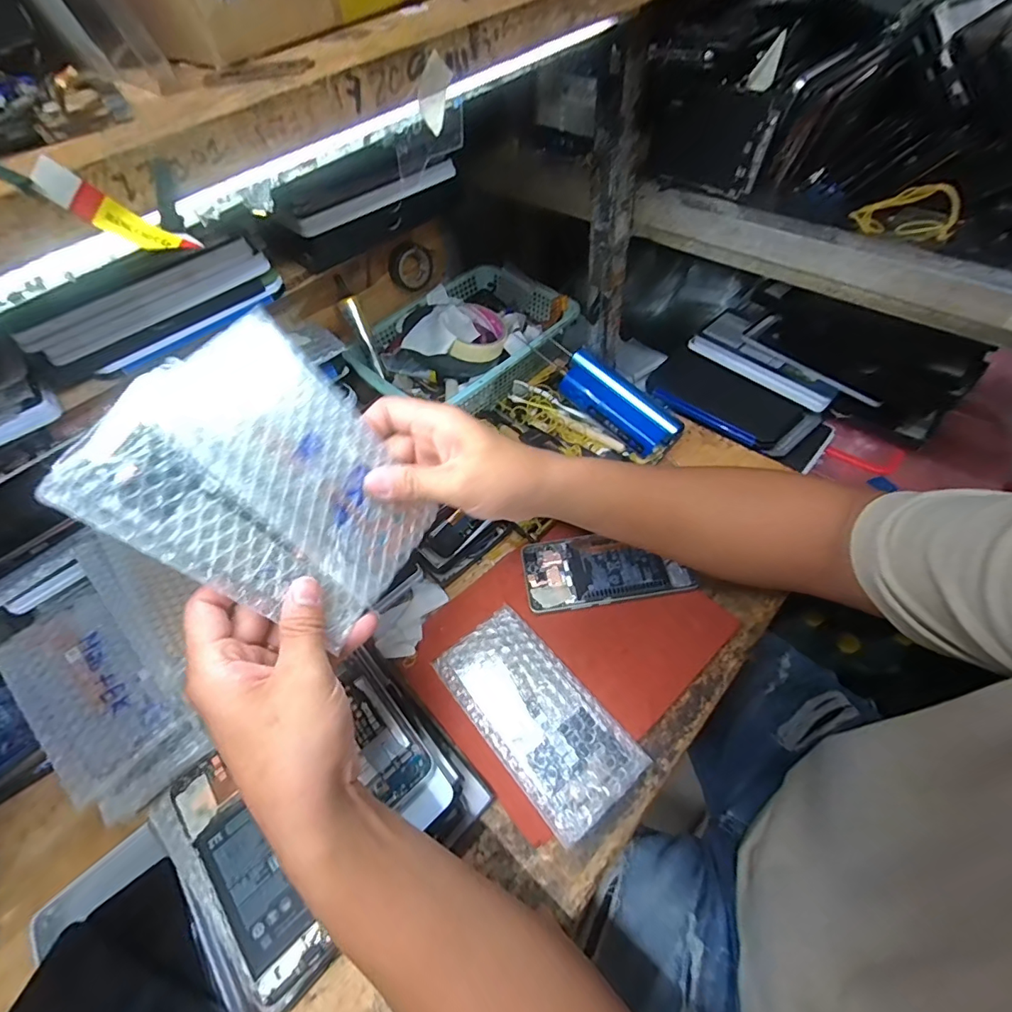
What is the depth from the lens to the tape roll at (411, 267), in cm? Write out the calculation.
Edge pixels: (410, 241), (410, 293)
Physical size across the view ≈ 6.5 cm
Size in the image = 293 − 241 = 52 px
Focal length ≈ 490 px
Depth = focal length × physical size / size in the image = 490 × 6.5 / 52 = 61.2 cm
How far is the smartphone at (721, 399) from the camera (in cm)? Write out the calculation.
Edge pixels: (657, 368), (787, 434)
Physical size across the view ≈ 17.9 cm
Size in the image = √((787 − 657)² + (434 − 368)²) = 146 px
Depth = focal length × physical size / size in the image = 490 × 17.9 / 146 = 60.1 cm
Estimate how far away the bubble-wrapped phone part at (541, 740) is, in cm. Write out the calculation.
Edge pixels: (464, 636), (613, 806)
Physical size across the view ≈ 18.5 cm
Size in the image = √((613 − 464)² + (806 − 636)²) = 226 px
Depth = focal length × physical size / size in the image = 490 × 18.5 / 226 = 40.1 cm
